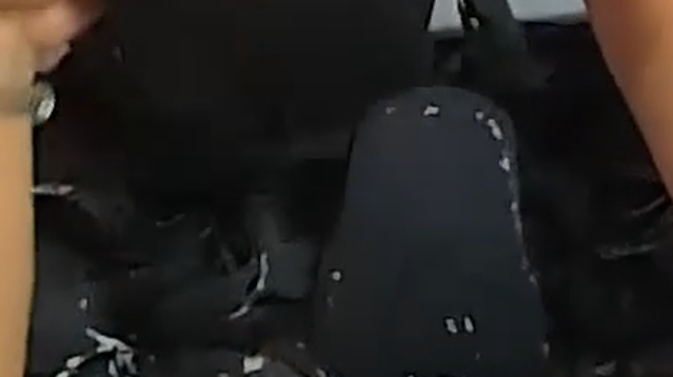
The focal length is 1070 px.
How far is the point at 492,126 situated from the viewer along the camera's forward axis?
1.578 ft

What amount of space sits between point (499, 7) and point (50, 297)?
246 millimetres

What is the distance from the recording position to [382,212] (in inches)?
19.44

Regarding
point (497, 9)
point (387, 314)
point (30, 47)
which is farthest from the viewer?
point (387, 314)

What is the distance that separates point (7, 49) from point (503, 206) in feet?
0.717

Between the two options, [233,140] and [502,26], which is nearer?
[502,26]

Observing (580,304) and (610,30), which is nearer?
(610,30)

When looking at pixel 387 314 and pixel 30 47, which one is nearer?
pixel 30 47

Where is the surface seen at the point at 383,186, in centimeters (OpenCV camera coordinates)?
(2.2, -0.1, 49.3)

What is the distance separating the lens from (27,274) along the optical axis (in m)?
0.406

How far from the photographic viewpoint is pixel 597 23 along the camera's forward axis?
42.0cm

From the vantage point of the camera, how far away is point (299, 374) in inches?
20.46

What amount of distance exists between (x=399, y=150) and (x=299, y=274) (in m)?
0.078

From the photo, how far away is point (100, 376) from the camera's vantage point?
0.517 metres

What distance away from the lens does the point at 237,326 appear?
49.9 cm

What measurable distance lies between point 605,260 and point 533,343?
1.97 inches

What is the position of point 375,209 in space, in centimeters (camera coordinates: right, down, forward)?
(1.8, 1.0, 49.4)

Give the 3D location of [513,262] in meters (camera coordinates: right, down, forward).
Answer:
(0.080, 0.033, 0.479)

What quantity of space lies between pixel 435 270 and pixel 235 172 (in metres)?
0.105

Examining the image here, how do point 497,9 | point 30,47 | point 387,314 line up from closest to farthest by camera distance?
point 30,47 < point 497,9 < point 387,314

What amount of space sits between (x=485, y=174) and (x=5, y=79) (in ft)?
0.679

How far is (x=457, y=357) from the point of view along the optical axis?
19.17 inches

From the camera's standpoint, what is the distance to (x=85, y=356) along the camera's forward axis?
19.85 inches
